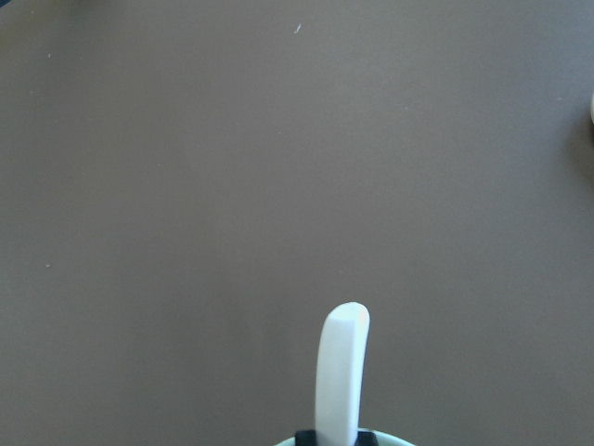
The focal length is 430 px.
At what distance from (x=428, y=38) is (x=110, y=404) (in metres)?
0.341

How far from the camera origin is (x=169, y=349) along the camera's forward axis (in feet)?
0.921

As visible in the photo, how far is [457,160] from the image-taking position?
0.923ft

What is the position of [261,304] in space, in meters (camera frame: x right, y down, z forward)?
(-0.024, 0.053, 0.277)

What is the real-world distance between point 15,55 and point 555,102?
511 mm

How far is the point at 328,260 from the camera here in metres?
0.277

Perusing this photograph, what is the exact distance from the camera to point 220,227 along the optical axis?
0.307 metres

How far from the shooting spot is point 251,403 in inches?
10.02

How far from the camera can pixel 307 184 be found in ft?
0.993

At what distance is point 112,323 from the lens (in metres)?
0.299

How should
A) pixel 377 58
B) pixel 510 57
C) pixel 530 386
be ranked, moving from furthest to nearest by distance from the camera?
pixel 377 58 > pixel 510 57 > pixel 530 386

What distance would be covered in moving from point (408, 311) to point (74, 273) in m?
0.245

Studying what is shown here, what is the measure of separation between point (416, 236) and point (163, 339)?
178 mm

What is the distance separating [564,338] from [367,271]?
11.1cm

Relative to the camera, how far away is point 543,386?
220mm

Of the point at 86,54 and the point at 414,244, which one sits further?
the point at 86,54

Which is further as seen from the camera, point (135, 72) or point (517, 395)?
point (135, 72)

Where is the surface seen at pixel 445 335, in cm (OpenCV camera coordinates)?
(8.3, 6.4, 24.2)

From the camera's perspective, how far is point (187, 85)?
0.371 m

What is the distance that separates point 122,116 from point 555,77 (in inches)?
13.31

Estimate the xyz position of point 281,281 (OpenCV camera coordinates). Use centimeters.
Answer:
(-1.1, 3.9, 28.0)

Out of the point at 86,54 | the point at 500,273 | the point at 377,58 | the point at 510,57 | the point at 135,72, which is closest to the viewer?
the point at 500,273

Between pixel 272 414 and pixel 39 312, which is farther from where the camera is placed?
pixel 39 312
